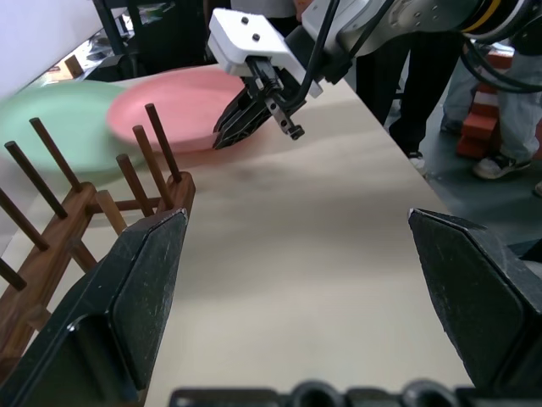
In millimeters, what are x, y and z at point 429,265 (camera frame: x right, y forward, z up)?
(44, 92, -17)

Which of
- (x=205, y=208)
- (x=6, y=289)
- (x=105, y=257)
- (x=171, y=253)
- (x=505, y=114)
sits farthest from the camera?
(x=505, y=114)

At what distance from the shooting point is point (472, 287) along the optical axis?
73 mm

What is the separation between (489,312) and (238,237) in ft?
0.794

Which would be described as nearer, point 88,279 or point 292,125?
point 88,279

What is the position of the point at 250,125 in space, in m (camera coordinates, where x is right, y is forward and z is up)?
(-0.021, 0.329, 0.078)

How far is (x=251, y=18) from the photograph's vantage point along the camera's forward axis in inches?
10.29

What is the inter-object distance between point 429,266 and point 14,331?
262 millimetres

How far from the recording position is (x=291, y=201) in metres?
0.326

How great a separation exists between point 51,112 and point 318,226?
1.258 feet

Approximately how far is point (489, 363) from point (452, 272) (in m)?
0.021

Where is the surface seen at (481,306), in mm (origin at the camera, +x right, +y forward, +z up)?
(45, 70, -22)

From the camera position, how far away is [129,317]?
0.064m

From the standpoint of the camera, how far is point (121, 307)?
62 millimetres

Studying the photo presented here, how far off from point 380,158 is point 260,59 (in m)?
0.180

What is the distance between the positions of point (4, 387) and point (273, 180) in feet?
1.020

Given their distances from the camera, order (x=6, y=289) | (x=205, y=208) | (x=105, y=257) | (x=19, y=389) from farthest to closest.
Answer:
1. (x=205, y=208)
2. (x=6, y=289)
3. (x=105, y=257)
4. (x=19, y=389)

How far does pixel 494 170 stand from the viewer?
4.164 feet

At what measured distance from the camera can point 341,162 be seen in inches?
14.35

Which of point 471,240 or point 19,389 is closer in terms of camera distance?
point 19,389

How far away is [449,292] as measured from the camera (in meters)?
0.082

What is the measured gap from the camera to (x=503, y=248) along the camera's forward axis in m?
0.072

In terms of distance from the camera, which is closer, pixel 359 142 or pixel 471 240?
pixel 471 240
